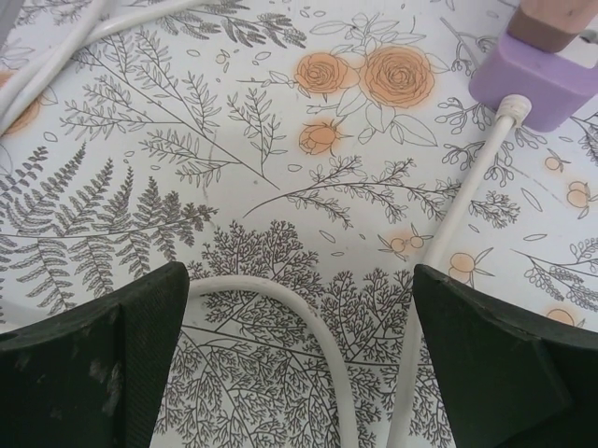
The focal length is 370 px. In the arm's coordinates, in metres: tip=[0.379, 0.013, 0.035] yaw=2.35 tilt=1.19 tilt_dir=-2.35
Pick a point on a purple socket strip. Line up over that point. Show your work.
Purple socket strip: at (547, 78)
Where the gripper would land: (299, 280)
Error right in the picture: about 0.110 m
Error up in the picture: about 0.085 m
Picture right, in the arm's axes = (cos(yaw), sin(yaw)) = (cos(2.35), sin(2.35)) = (-0.703, 0.711)
Picture up, in the arm's axes = (-sin(yaw), cos(yaw)) = (-0.711, -0.703)
Move = error right * picture right + error up * picture up = 0.110 * (-0.703, 0.711) + 0.085 * (-0.711, -0.703) = (-0.138, 0.018) m
Target = tip + move = (0.379, 0.013) + (-0.138, 0.018) = (0.241, 0.031) m
Length of the move = sqrt((-0.138)^2 + 0.018^2) = 0.139 m
Lined up to begin with (within 0.02 m)? 0.139 >= 0.02, so no
